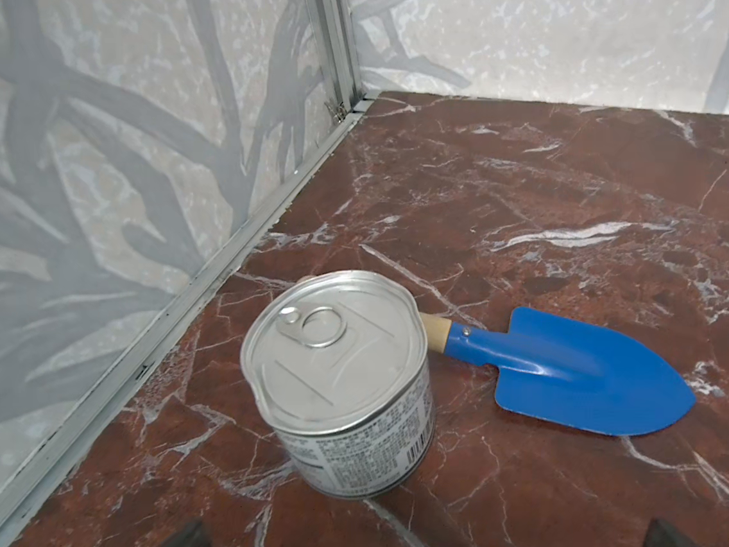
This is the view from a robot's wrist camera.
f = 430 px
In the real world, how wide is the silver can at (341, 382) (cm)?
I'd estimate 6.6 centimeters.
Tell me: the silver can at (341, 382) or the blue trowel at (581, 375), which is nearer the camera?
The silver can is closest.
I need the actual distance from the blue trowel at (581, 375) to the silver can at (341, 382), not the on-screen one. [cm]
I get 12.4 centimeters.
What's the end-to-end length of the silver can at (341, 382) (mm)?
It measures roughly 94 millimeters.
